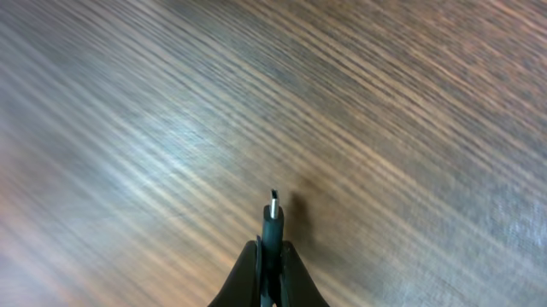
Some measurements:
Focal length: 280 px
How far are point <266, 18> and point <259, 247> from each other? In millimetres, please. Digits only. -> 71
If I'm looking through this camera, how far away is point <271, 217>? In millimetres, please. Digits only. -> 85
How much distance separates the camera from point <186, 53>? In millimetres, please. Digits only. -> 96
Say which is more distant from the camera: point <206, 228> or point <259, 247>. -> point <206, 228>
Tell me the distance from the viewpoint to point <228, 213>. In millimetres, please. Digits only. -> 109
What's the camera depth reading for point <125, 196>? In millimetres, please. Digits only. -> 123
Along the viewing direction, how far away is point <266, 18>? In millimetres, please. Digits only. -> 86
